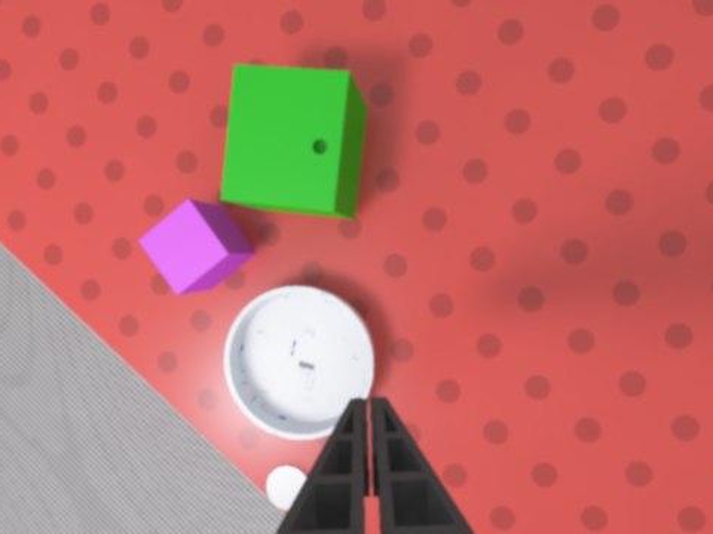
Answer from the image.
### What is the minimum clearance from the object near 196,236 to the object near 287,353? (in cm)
2 centimetres

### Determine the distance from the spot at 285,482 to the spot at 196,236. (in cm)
14 centimetres

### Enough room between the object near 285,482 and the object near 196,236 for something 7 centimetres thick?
yep

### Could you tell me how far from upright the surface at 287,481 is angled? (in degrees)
90 degrees

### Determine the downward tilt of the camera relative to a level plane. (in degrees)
79 degrees

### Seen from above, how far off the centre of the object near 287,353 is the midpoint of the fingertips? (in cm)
5 centimetres

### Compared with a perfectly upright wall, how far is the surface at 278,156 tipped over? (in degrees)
90 degrees

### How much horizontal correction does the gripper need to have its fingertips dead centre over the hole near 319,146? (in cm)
11 centimetres

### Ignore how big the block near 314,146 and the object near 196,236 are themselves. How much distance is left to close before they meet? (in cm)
2 centimetres

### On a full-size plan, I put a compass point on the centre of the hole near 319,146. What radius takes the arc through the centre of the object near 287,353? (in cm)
10 centimetres

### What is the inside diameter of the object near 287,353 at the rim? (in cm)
7 centimetres

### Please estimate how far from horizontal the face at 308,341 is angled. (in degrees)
0 degrees

